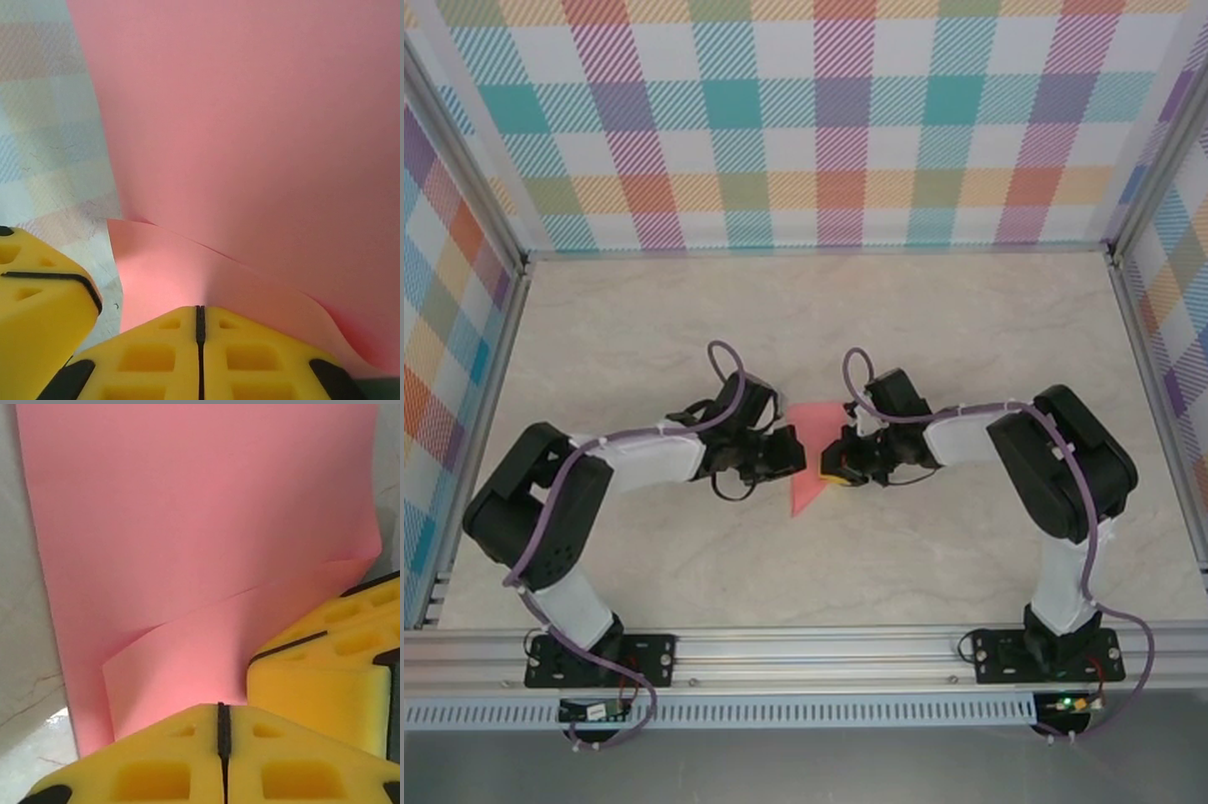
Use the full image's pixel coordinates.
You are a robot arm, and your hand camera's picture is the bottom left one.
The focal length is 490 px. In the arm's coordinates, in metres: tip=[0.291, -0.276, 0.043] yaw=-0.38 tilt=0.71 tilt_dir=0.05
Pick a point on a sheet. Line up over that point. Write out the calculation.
Sheet: at (203, 438)
Spot straight below the gripper: (157, 686)
Offset right in the image ≈ 0.012 m
Offset up in the image ≈ 0.056 m
Image right, in the arm's axes = (cos(yaw), sin(yaw)) = (cos(-0.38), sin(-0.38)) = (0.929, -0.371)
Image up, in the arm's axes = (-sin(yaw), cos(yaw)) = (0.371, 0.929)
Move = offset right · image right + offset up · image up = 0.012 · (0.929, -0.371) + 0.056 · (0.371, 0.929) = (0.032, 0.048) m
Goal = tip + move = (0.291, -0.276) + (0.032, 0.048) = (0.323, -0.228) m
Length of the move = √(0.032² + 0.048²) = 0.058 m
Lined up to begin with (within 0.02 m)? 0.058 ≥ 0.02, so no
